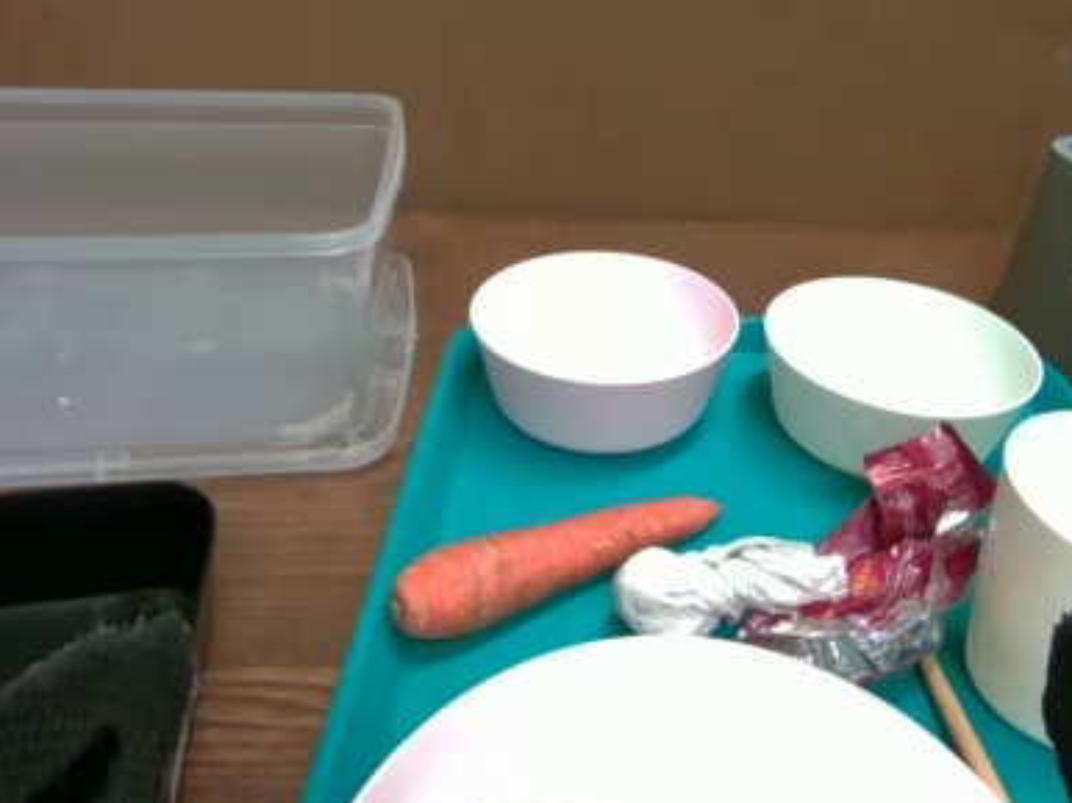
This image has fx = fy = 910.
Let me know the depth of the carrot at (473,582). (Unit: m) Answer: 0.289 metres.
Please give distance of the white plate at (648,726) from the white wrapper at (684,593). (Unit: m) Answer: 0.043 metres.
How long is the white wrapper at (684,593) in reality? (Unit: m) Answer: 0.077 metres.
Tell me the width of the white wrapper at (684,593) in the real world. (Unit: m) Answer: 0.024 metres.
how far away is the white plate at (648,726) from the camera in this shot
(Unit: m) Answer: 0.263 metres.
